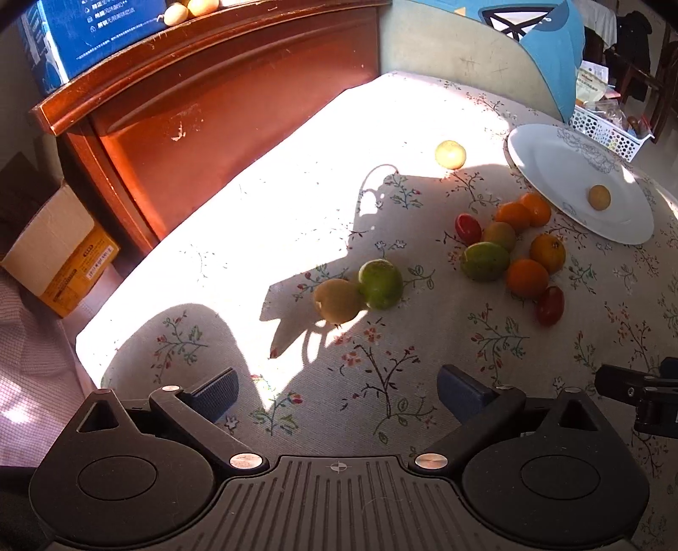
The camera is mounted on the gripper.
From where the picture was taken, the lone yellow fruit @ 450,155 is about 274 millimeters away.
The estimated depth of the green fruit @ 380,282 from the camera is 187 millimeters.
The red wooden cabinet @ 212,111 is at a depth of 244 millimeters.
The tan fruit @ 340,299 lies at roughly 189 millimeters from the camera.
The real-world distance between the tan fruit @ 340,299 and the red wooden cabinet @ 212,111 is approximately 218 millimeters.
